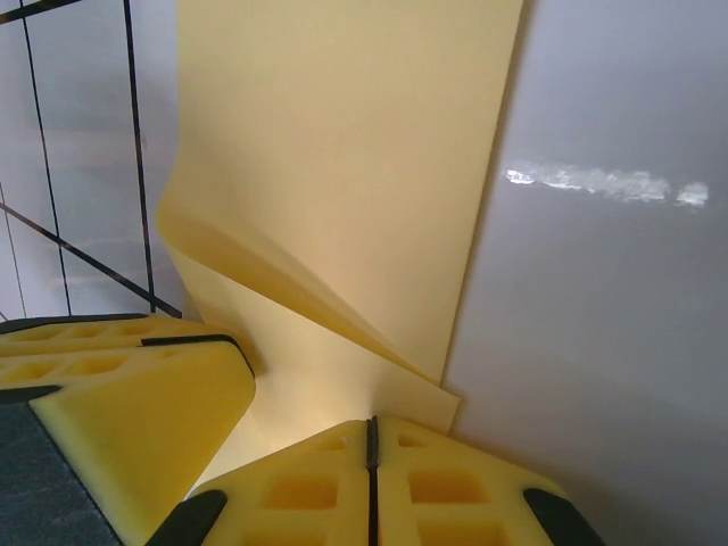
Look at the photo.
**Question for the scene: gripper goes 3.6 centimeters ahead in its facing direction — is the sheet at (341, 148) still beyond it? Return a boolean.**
false

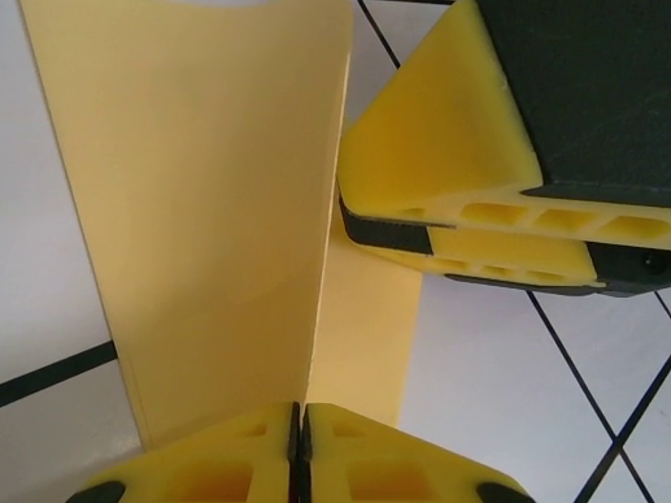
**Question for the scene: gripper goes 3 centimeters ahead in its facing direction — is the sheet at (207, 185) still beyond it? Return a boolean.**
true

